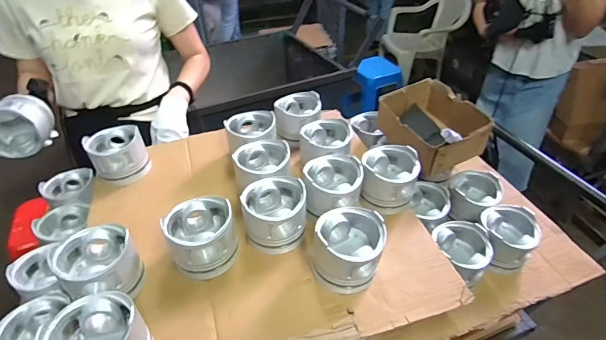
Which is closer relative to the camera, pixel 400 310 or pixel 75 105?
pixel 400 310

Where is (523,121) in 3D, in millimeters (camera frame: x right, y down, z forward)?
(927, -203, 1571)

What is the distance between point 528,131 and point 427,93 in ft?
3.297

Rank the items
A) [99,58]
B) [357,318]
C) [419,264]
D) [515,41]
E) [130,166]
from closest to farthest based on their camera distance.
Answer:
[357,318]
[419,264]
[130,166]
[99,58]
[515,41]

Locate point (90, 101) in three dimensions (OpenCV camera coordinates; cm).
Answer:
(-53.8, -17.3, 95.0)

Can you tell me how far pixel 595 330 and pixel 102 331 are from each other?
1731mm

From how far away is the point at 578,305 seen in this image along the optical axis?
4.885ft

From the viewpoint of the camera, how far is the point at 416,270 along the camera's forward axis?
1.969ft

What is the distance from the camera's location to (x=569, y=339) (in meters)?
1.409

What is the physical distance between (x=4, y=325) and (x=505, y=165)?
1.712 m

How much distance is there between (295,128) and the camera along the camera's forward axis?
80.5 centimetres

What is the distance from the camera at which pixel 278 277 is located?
581 millimetres

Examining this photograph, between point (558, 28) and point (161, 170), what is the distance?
4.396 feet

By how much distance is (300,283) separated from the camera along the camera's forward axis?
1.879 feet

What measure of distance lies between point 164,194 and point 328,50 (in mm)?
2178

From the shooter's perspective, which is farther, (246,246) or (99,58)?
(99,58)

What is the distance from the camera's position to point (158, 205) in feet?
2.371

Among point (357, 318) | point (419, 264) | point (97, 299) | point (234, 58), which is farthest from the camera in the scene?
point (234, 58)

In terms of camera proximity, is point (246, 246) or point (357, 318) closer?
point (357, 318)

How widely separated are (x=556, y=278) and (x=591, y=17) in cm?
91.8

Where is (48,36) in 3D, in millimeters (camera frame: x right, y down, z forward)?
(-590, -310, 869)

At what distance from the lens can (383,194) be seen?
66.5cm

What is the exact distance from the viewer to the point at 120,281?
0.526 meters
